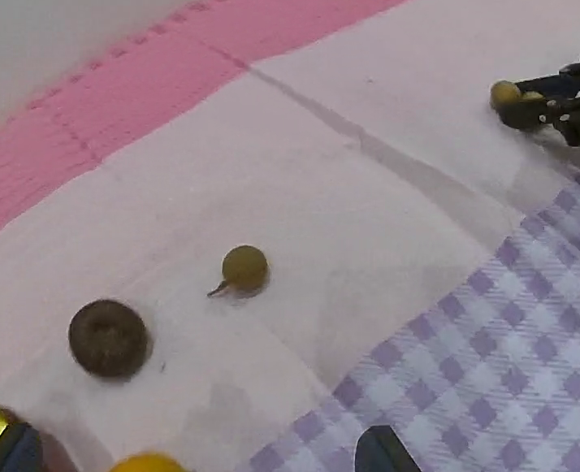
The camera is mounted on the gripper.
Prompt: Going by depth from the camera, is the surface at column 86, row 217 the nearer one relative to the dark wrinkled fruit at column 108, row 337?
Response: no

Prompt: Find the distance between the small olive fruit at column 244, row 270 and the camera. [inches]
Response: 10.4in

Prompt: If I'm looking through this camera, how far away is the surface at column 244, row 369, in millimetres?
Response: 245mm

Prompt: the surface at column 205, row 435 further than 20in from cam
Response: no

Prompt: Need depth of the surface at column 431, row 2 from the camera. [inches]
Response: 18.6in

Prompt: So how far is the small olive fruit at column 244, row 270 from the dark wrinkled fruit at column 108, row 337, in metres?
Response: 0.080m

